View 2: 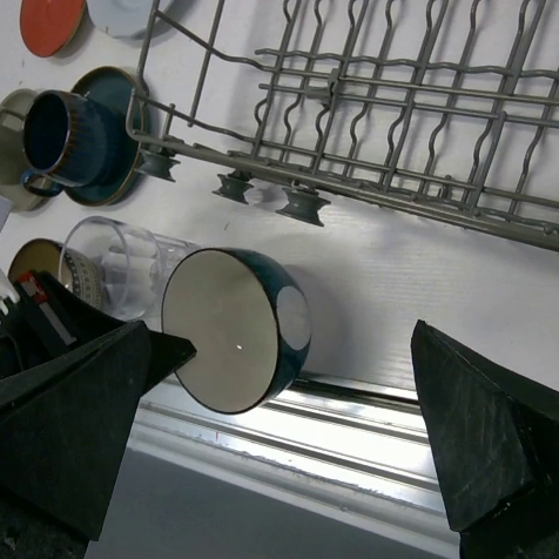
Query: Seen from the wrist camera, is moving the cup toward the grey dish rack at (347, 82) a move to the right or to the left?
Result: right
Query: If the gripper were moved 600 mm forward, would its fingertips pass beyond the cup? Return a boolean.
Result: True
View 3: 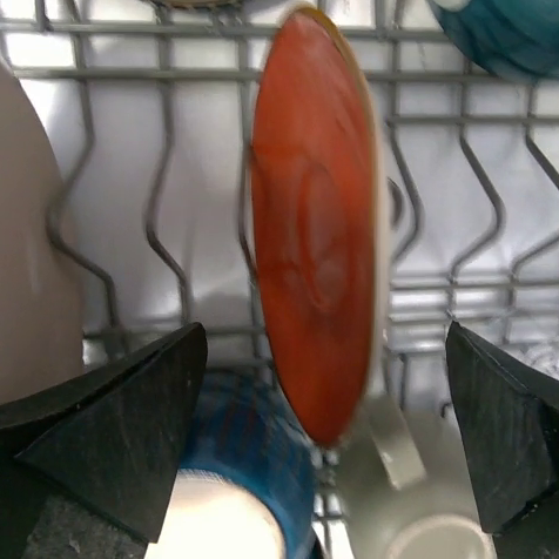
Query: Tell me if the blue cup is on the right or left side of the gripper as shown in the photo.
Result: right
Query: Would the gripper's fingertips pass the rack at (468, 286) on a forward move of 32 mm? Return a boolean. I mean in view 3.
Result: False
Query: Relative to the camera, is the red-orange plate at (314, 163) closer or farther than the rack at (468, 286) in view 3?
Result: closer
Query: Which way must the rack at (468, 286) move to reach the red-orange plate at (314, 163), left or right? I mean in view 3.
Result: left
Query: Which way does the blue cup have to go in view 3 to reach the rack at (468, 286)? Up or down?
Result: down
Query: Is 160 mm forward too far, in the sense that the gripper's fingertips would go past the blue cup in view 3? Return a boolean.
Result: True
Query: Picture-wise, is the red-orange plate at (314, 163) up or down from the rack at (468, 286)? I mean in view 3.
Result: up
